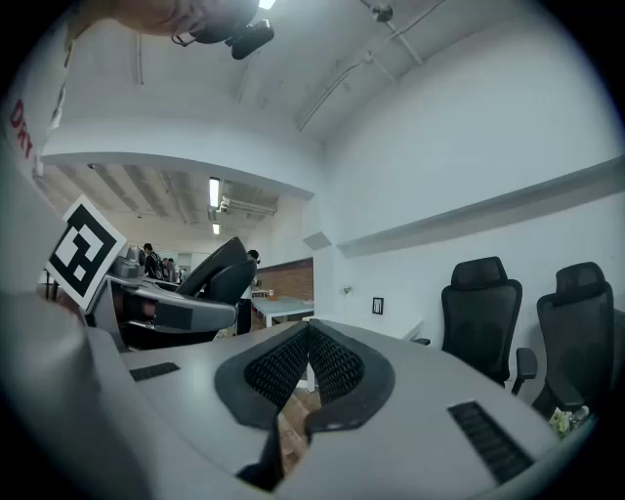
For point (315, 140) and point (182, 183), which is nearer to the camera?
point (315, 140)

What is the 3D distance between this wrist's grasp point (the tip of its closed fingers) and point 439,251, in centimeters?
122.8

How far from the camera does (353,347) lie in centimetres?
6.8

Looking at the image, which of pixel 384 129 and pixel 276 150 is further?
pixel 276 150

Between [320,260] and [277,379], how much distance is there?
1.718 meters

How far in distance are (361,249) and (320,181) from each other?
3.335 feet

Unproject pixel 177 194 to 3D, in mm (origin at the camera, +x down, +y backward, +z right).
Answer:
(-1527, -3297, -3904)

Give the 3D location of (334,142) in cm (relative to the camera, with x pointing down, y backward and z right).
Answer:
(-145.2, -177.9, 32.2)

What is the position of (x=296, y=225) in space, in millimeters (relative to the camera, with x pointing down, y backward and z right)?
(-391, -2589, -262)

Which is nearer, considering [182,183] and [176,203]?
[182,183]

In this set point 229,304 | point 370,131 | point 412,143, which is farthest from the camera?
point 370,131

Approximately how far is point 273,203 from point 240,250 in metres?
4.005

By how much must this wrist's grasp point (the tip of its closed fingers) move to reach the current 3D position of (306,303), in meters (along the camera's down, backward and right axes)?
(0.746, -1.916, -0.064)

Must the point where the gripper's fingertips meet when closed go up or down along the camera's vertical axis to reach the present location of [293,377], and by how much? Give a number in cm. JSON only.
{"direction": "down", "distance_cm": 3.8}

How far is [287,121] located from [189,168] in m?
1.430

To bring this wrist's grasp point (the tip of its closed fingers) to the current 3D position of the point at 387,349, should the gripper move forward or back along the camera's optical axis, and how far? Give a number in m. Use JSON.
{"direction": "back", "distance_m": 0.043}

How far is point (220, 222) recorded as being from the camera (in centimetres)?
460.3

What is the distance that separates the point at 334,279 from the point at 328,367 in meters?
1.507

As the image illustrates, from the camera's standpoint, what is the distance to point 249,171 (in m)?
1.318

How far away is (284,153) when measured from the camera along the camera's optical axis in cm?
158.0

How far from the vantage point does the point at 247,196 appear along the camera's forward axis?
11.777ft

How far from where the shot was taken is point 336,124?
1.680 m

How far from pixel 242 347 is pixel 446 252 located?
127.3cm

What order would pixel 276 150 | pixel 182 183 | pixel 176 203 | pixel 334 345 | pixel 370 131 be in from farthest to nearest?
1. pixel 176 203
2. pixel 182 183
3. pixel 276 150
4. pixel 370 131
5. pixel 334 345

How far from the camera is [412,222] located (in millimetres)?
936

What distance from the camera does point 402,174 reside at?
39.43 inches

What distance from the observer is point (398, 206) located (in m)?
1.031
